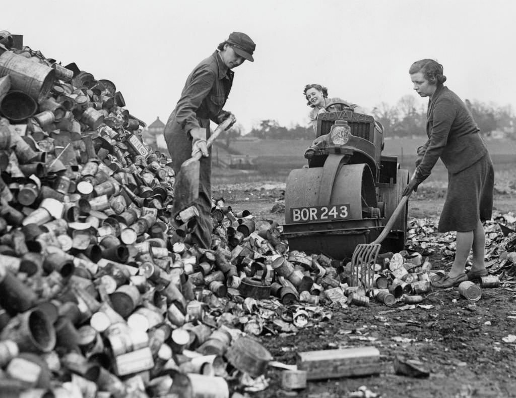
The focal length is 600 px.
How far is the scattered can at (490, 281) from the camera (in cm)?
553.5
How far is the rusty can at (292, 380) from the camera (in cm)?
307.4
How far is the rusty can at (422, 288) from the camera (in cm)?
523.8
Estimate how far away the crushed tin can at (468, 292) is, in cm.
502.7
